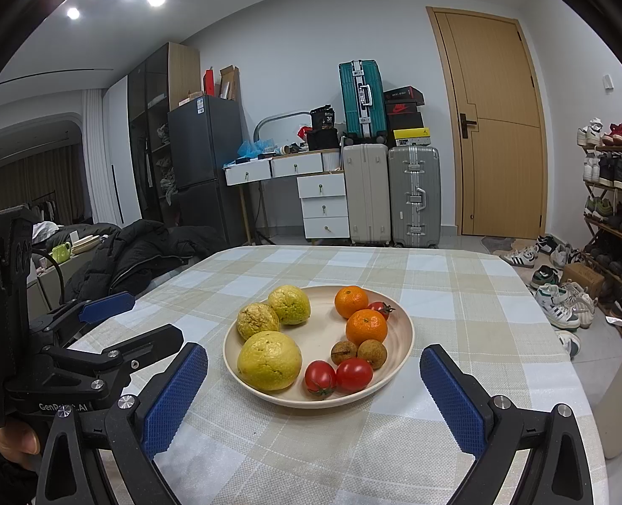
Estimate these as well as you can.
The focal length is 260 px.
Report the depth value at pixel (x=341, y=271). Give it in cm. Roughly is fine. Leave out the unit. 51
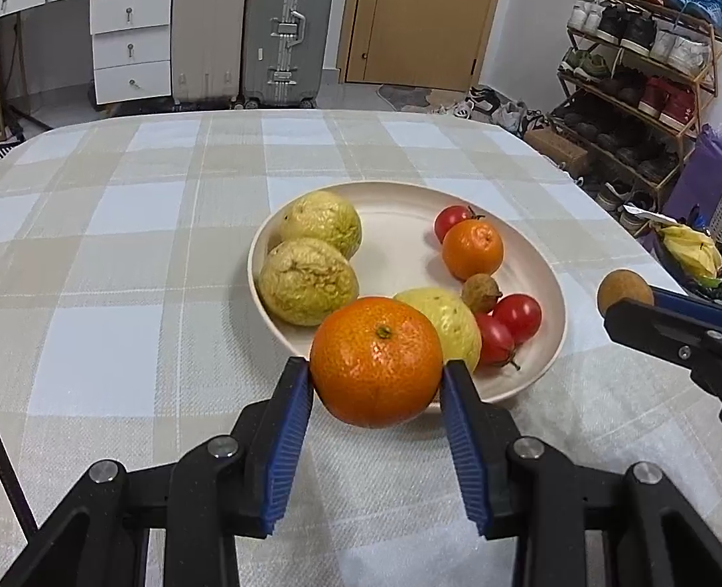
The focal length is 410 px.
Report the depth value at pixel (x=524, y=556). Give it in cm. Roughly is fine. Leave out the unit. 5
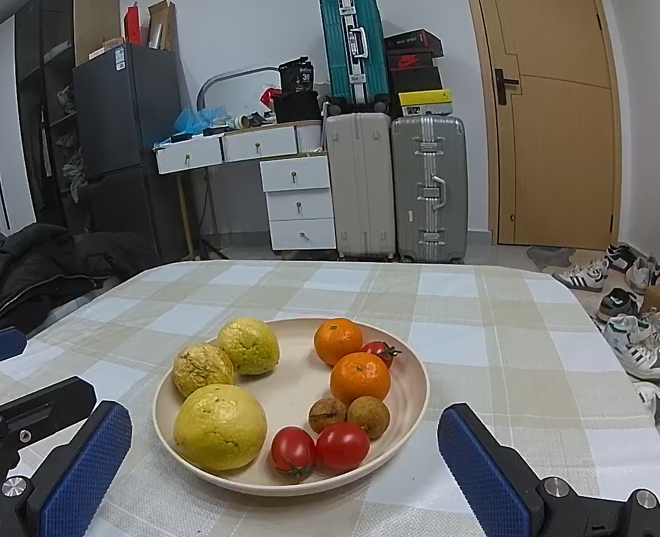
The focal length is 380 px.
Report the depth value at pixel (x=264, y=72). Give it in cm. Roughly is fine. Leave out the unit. 225
